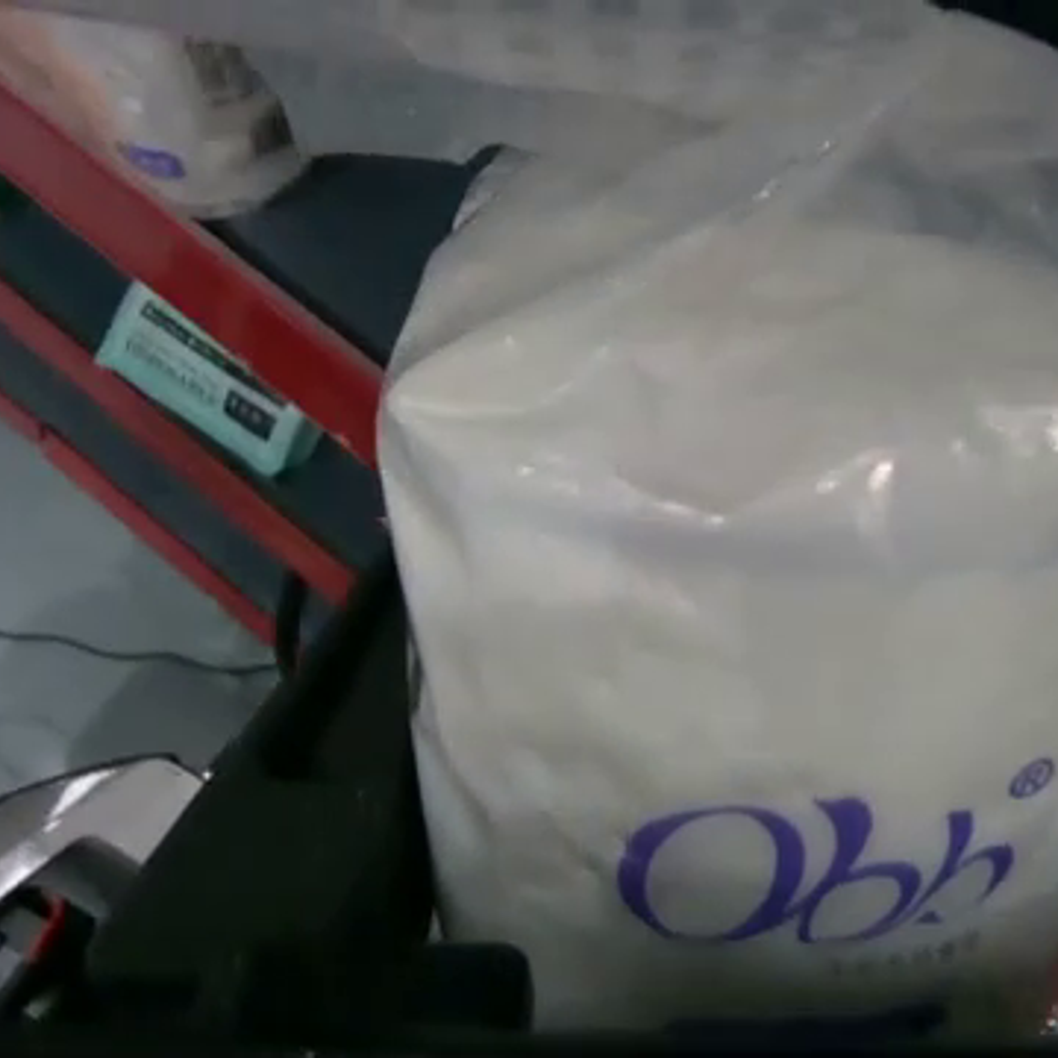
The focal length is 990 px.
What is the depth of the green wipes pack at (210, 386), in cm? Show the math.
Real size ~ 17.5 cm
Edge pixels: (112, 319), (306, 451)
Size in the image = sqrt((306 - 112)**2 + (451 - 319)**2) = 235 px
Distance from the camera = focal length * real size / size in the image = 990 * 17.5 / 235 = 73.7 cm
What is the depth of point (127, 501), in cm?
117.9
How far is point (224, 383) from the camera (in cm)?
73.0
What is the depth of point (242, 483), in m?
0.745
